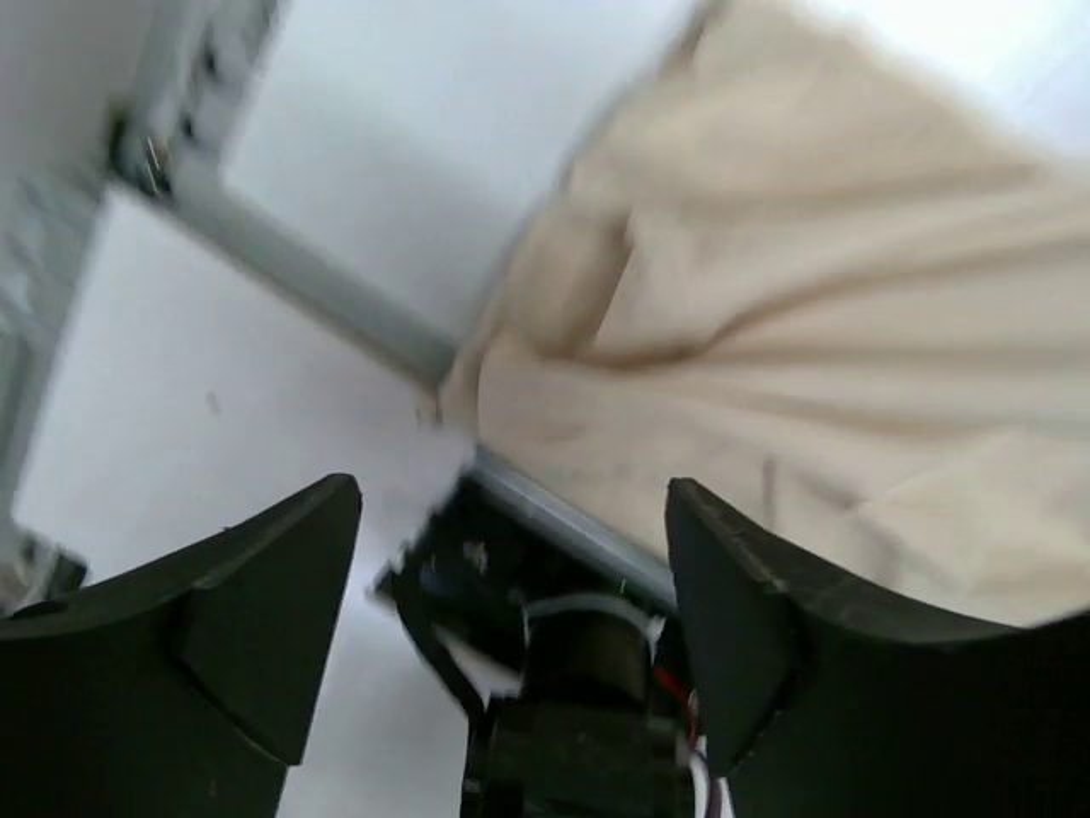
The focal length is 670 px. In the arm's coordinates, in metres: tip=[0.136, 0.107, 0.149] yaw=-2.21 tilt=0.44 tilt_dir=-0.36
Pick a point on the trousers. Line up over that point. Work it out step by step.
Trousers: at (820, 290)
Where the gripper would land: (566, 302)
Error right in the picture ≈ 0.097 m
Error up in the picture ≈ 0.009 m
Picture right, in the arm's axes = (cos(yaw), sin(yaw)) = (cos(-2.21), sin(-2.21)) = (-0.597, -0.803)
Picture up, in the arm's axes = (-sin(yaw), cos(yaw)) = (0.803, -0.597)
Move = error right * picture right + error up * picture up = 0.097 * (-0.597, -0.803) + 0.009 * (0.803, -0.597) = (-0.051, -0.083) m
Target = tip + move = (0.136, 0.107) + (-0.051, -0.083) = (0.085, 0.024) m
Length of the move = sqrt((-0.051)^2 + (-0.083)^2) = 0.097 m
Already lined up (within 0.02 m)? 0.097 >= 0.02, so no
